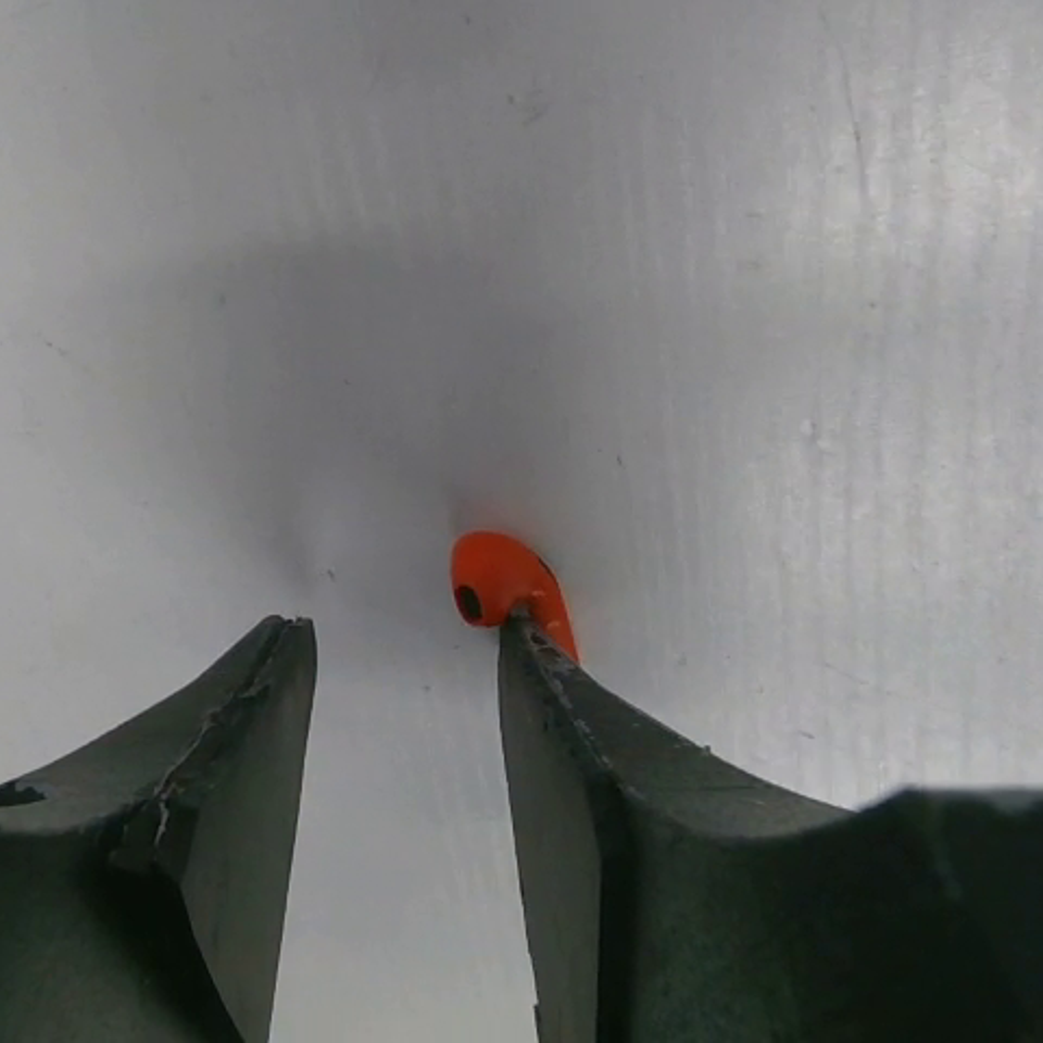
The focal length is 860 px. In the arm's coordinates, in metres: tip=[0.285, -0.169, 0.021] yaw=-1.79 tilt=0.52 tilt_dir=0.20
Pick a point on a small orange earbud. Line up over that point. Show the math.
Small orange earbud: at (498, 574)
Where the gripper would land: (409, 616)
Gap right in the image ≈ 0.017 m
Gap up in the image ≈ 0.013 m
Image right, in the arm's axes = (cos(yaw), sin(yaw)) = (cos(-1.79), sin(-1.79)) = (-0.217, -0.976)
Image up, in the arm's axes = (-sin(yaw), cos(yaw)) = (0.976, -0.217)
Move = gap right × image right + gap up × image up = 0.017 × (-0.217, -0.976) + 0.013 × (0.976, -0.217) = (0.009, -0.019) m
Target = tip + move = (0.285, -0.169) + (0.009, -0.019) = (0.294, -0.188) m
Distance to move = √(0.009² + (-0.019)²) = 0.021 m
Lined up to begin with (within 0.02 m)? 0.021 ≥ 0.02, so no
